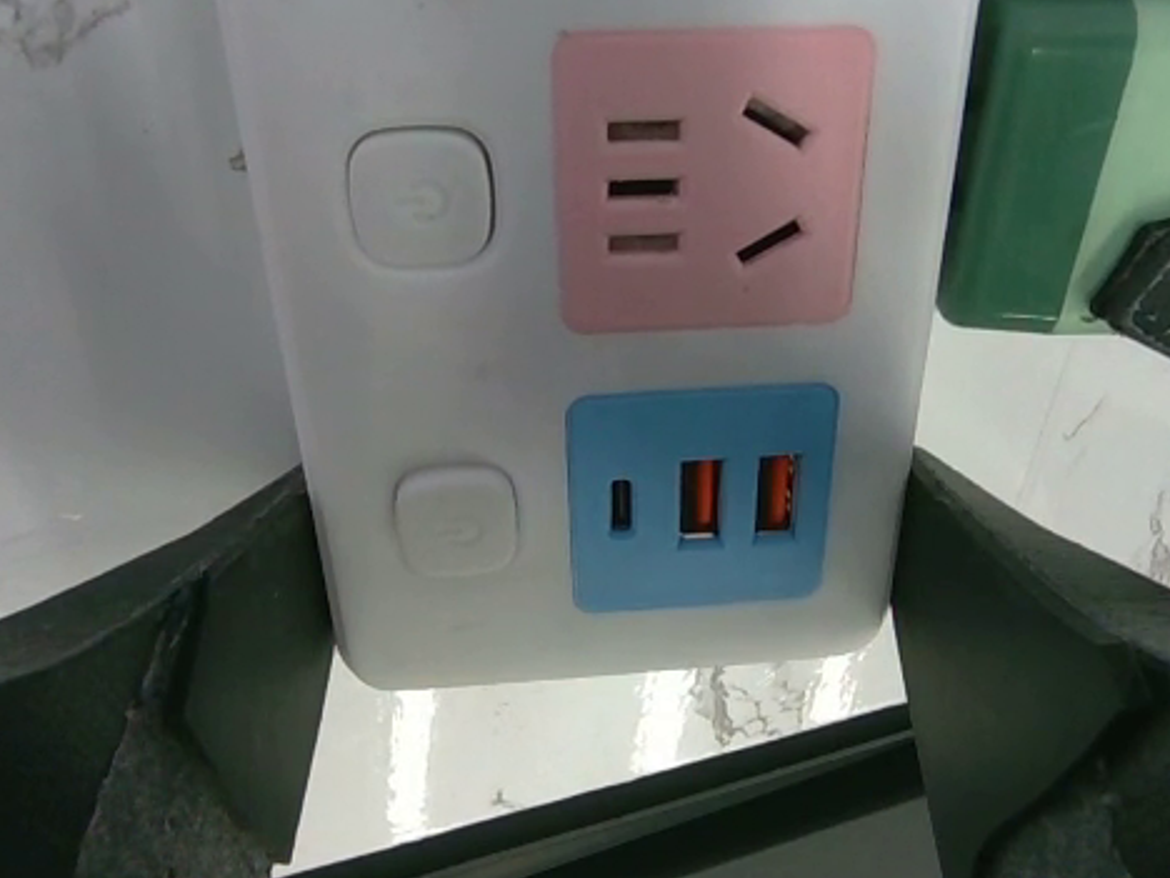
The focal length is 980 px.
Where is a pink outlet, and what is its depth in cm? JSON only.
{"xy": [708, 143], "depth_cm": 10.2}
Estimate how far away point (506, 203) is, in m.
0.10
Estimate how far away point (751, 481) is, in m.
0.12
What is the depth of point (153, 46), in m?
0.12
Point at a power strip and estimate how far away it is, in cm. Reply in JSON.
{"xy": [598, 31], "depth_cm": 9.6}
